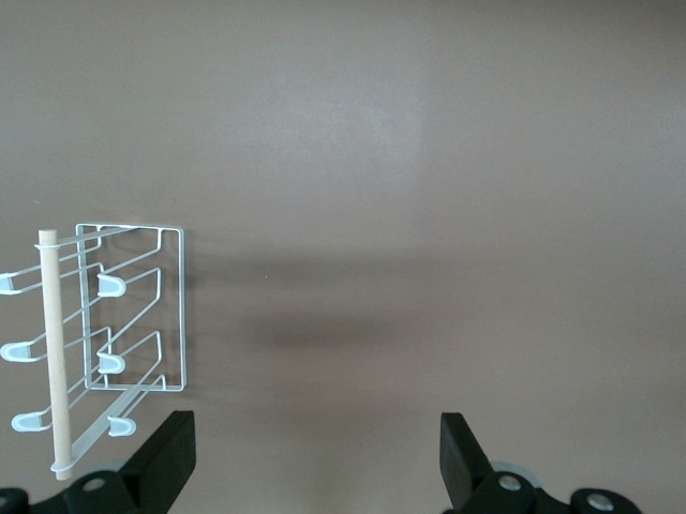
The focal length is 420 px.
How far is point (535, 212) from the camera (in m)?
0.551
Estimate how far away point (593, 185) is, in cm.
54.7
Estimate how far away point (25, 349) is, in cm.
41.7
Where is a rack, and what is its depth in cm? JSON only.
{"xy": [142, 293], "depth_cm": 55.3}
